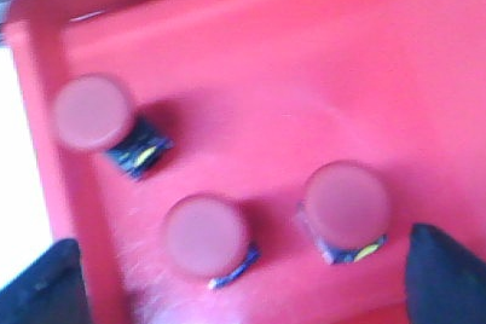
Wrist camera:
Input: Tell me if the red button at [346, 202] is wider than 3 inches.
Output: no
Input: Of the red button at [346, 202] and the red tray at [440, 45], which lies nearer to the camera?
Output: red button
